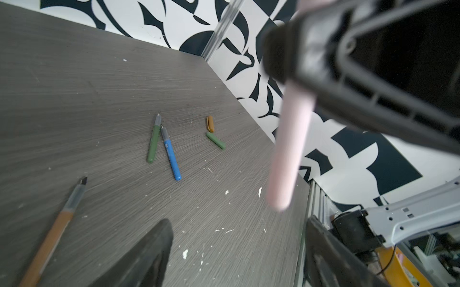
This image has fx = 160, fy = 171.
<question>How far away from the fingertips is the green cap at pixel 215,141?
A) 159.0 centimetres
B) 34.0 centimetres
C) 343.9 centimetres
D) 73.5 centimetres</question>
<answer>B</answer>
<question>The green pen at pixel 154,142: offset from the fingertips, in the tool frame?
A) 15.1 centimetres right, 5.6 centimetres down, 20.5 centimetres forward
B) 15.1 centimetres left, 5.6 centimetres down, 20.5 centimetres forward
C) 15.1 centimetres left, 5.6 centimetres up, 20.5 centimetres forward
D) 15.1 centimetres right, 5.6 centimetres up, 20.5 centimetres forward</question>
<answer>B</answer>
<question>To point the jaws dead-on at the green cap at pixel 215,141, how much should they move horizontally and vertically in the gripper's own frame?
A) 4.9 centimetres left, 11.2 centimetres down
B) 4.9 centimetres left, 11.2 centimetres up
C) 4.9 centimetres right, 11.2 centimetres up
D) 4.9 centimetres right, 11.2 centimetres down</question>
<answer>A</answer>
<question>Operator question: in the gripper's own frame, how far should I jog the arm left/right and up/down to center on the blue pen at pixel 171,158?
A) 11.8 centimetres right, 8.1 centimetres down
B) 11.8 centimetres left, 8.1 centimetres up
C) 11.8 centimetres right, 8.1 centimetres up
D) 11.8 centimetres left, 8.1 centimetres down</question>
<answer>D</answer>
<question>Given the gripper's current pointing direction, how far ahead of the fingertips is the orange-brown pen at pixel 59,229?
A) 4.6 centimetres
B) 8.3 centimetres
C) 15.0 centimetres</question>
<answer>A</answer>
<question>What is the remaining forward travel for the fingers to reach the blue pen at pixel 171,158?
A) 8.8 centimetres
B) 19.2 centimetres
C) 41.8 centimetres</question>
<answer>B</answer>
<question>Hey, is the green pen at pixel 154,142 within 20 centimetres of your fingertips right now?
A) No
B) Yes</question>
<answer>A</answer>
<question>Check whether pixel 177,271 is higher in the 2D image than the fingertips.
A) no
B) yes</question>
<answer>A</answer>
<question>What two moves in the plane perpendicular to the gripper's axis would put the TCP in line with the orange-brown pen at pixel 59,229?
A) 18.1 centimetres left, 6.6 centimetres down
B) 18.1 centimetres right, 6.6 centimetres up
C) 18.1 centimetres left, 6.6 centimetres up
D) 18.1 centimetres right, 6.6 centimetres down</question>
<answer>A</answer>
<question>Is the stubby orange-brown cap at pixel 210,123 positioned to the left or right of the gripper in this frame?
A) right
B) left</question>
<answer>B</answer>
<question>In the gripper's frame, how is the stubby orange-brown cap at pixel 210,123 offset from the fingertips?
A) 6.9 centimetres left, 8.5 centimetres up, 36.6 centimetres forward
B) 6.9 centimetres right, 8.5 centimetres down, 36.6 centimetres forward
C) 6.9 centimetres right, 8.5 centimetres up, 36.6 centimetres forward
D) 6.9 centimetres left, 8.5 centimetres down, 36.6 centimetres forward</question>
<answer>D</answer>
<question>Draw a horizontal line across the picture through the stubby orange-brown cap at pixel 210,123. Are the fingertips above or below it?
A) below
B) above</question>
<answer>A</answer>
